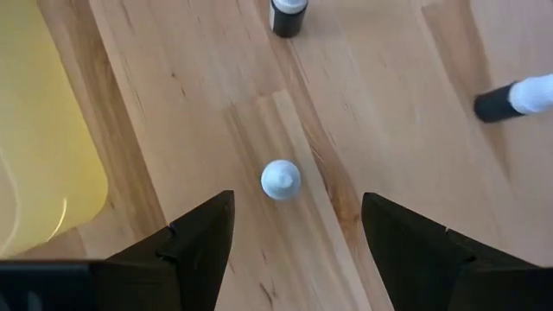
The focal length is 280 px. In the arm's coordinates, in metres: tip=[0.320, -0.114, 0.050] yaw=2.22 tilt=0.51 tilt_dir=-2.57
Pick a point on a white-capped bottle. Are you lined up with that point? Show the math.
White-capped bottle: at (280, 179)
Where the gripper would land: (294, 205)
Gap right in the picture: about -0.009 m
Gap up in the picture: about 0.011 m
Picture right, in the arm's axes = (cos(yaw), sin(yaw)) = (cos(2.22), sin(2.22)) = (-0.605, 0.797)
Picture up, in the arm's axes = (-sin(yaw), cos(yaw)) = (-0.797, -0.605)
Move = gap right * picture right + gap up * picture up = -0.009 * (-0.605, 0.797) + 0.011 * (-0.797, -0.605) = (-0.003, -0.014) m
Goal = tip + move = (0.320, -0.114) + (-0.003, -0.014) = (0.317, -0.128) m
Length of the move = sqrt((-0.003)^2 + (-0.014)^2) = 0.014 m
Lined up (within 0.02 m)? 0.014 < 0.02, so yes
